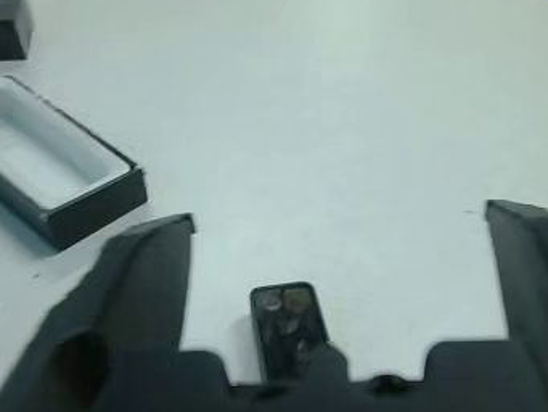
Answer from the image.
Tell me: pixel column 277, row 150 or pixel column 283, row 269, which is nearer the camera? pixel column 283, row 269
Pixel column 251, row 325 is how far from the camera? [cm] 20
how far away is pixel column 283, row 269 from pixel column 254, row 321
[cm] 4
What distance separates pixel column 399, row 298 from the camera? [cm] 21
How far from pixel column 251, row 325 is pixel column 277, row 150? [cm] 12
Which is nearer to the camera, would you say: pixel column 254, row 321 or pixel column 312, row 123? pixel column 254, row 321
